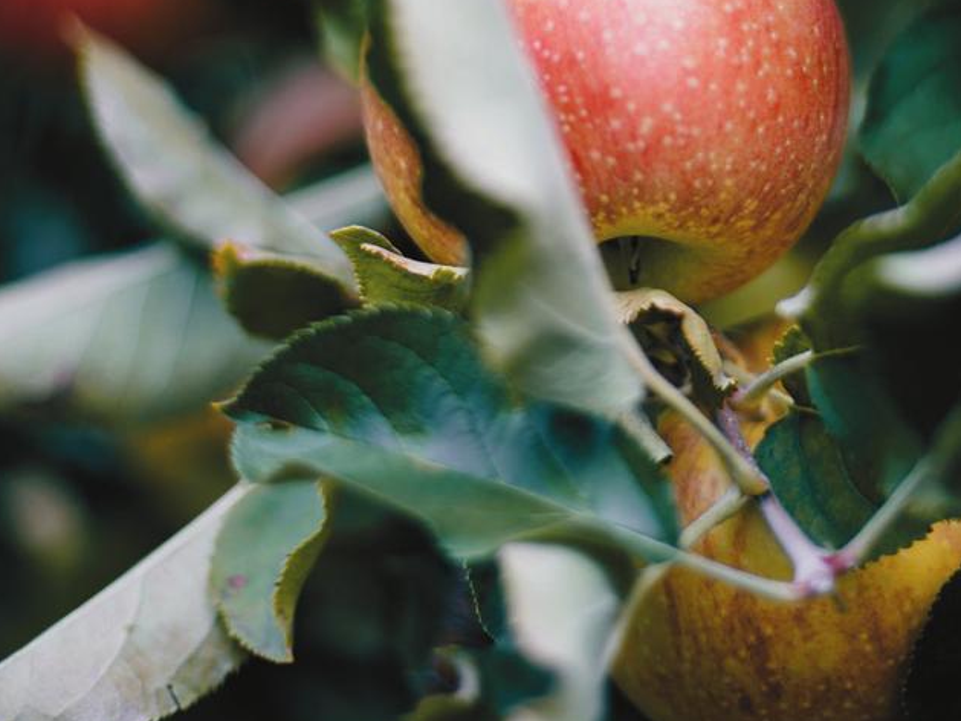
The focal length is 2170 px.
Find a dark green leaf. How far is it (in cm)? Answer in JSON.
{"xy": [445, 439], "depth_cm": 33.3}
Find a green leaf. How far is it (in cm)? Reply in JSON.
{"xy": [501, 145], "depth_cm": 29.1}
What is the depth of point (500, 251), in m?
0.294
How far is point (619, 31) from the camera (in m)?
0.345
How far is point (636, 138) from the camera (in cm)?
34.2
